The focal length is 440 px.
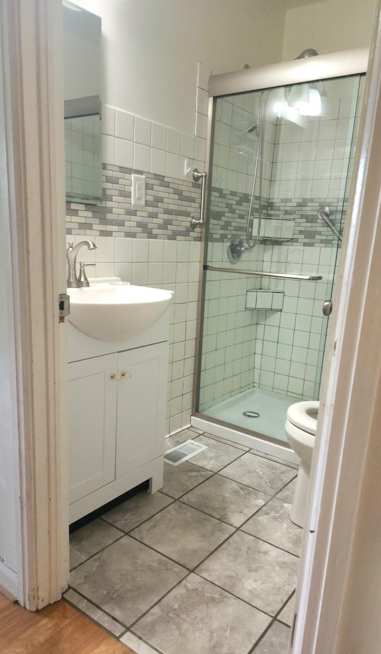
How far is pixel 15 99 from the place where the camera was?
0.98 metres

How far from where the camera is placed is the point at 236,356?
9.25 feet

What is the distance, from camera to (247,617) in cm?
130

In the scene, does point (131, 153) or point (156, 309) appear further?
point (131, 153)

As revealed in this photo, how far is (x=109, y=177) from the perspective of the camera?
6.13 ft

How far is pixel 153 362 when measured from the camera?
5.82 ft

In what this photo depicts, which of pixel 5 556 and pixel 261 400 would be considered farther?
pixel 261 400

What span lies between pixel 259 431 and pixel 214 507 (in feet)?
2.27

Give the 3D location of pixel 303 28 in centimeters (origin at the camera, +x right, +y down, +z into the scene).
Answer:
(71, -186, 273)

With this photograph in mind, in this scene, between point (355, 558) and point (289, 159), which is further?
point (289, 159)

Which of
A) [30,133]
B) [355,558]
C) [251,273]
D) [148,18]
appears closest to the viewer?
[355,558]

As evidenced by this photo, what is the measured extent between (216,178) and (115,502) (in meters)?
1.73

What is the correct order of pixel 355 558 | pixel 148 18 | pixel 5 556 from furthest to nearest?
pixel 148 18
pixel 5 556
pixel 355 558

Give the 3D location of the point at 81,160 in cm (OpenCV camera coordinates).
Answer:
(-43, -66, 173)

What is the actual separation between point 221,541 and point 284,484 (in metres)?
0.53

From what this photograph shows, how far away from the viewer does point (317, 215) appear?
8.23ft

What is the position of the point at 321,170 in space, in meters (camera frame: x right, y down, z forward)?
(0.74, -0.88, 2.45)

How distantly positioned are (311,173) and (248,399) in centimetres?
141

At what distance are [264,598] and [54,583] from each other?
649mm

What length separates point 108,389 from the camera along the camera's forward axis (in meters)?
1.58

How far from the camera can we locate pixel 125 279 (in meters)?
2.03

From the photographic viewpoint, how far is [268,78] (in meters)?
2.15

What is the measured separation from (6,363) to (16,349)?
9 cm
